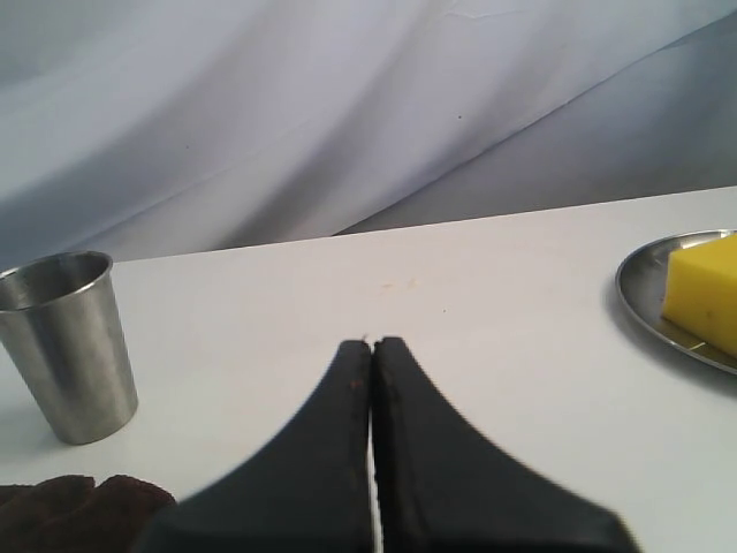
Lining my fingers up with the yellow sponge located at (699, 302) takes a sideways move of 24.7 centimetres right.
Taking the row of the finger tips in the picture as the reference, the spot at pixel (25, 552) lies below it.
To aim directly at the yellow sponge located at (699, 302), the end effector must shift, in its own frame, down.
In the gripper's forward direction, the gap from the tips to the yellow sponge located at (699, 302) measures 28.6 centimetres.
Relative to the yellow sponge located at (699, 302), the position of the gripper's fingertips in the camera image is lower.
